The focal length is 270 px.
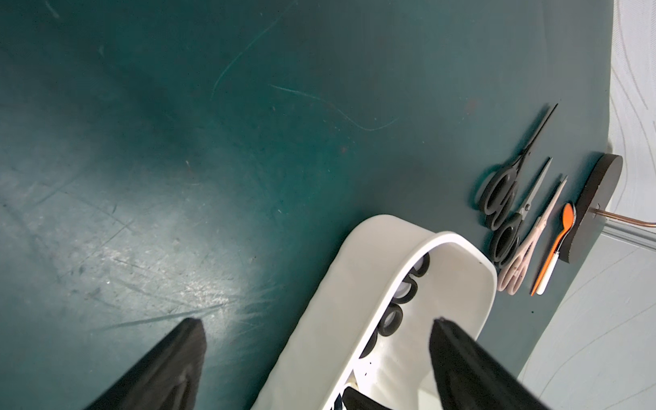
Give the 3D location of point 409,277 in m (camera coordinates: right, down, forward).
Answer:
(0.079, 0.066, 0.274)

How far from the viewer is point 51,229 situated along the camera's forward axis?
11.8 cm

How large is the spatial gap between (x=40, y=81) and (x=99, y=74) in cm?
2.0

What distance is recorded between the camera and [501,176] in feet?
1.04

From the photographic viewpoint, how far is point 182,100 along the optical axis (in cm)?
12.8

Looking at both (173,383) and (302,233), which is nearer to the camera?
(173,383)

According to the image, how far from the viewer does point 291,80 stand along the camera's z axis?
154mm

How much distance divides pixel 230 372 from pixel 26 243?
14.4 centimetres

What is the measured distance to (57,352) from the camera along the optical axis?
13.6 centimetres

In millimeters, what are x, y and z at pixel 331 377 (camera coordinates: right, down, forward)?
(2, 94, 167)

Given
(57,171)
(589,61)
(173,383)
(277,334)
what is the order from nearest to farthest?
1. (173,383)
2. (57,171)
3. (277,334)
4. (589,61)

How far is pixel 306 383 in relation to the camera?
0.599 feet

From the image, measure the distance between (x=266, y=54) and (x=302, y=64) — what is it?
0.02 metres

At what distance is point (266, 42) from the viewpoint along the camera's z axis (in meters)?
0.14

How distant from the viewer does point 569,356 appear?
2.322 ft

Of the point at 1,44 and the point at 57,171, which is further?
the point at 57,171

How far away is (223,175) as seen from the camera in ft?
0.50

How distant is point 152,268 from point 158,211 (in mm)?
31

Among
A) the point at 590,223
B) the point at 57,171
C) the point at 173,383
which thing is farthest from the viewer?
the point at 590,223

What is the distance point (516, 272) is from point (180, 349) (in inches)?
19.78

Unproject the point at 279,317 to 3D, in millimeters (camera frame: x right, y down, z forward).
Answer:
(-38, 79, 210)

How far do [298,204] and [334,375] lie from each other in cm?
9.9

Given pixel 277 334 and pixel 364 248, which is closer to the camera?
pixel 364 248
